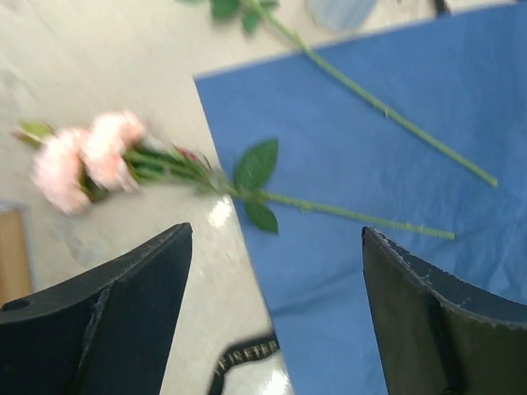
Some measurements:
Operator: Suppose the photo fades out column by column, beginning on the left. Is the paper at (493, 80) gone before the middle of the picture?
Robot: no
Operator: Which side edge of the image, left or right, would the paper at (493, 80) reach if pushed sideways along the longest route out?
Robot: left
